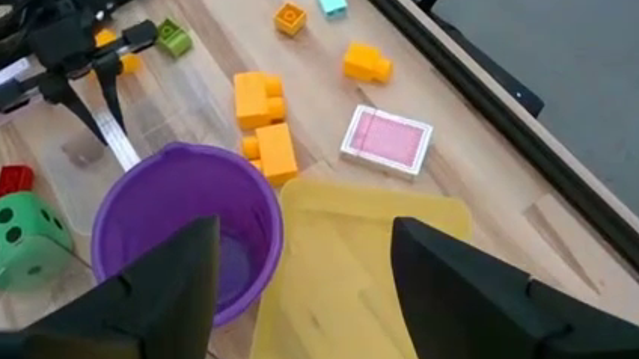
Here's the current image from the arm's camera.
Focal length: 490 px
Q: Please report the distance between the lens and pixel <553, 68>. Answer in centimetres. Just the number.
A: 168.4
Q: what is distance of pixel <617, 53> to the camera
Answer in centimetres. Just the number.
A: 170.3
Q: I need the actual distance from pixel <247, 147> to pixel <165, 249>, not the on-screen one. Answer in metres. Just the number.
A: 0.491
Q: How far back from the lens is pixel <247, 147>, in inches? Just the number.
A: 22.4
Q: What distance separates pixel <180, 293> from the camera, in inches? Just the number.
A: 2.8
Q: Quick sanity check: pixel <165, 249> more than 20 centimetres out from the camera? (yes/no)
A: no
